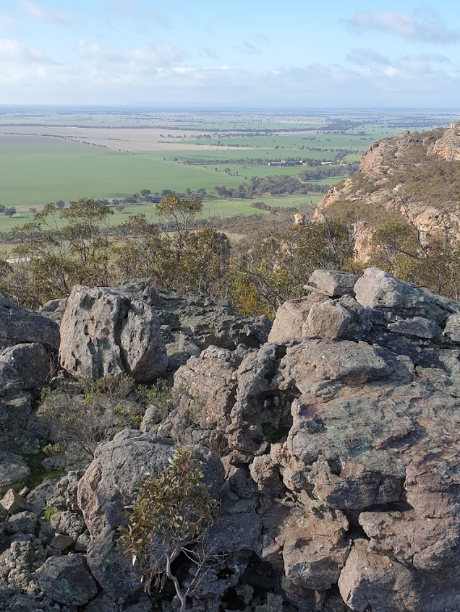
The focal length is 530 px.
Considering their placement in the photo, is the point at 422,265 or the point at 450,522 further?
the point at 422,265

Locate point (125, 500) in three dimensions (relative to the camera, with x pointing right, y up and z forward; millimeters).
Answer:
(-2876, -5332, 14640)

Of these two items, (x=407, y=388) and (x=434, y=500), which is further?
(x=407, y=388)

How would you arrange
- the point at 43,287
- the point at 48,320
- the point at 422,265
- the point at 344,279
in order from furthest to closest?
the point at 43,287
the point at 422,265
the point at 48,320
the point at 344,279

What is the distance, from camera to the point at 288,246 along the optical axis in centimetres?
4352

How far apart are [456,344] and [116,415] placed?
13.1 m

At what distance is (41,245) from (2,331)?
992 inches

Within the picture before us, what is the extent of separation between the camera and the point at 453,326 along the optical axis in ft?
58.3

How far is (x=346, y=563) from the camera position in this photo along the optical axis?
1389cm

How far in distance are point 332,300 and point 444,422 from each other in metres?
5.22

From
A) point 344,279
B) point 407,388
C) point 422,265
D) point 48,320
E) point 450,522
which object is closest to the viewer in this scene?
point 450,522

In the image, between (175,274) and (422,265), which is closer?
(422,265)

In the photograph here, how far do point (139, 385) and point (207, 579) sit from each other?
11.5 meters

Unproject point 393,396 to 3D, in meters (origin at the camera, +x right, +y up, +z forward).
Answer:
(4.54, -2.52, 15.12)

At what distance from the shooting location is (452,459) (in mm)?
13441

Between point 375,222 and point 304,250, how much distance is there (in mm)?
43175

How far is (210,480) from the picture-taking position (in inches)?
597

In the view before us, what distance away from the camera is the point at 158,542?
1382 centimetres

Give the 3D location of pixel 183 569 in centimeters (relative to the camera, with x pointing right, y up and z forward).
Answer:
(-132, -740, 1510)

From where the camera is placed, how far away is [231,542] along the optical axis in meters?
14.9

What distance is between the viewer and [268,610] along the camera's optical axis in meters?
14.5

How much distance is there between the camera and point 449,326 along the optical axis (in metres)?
17.8

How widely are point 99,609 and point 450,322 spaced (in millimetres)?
13607
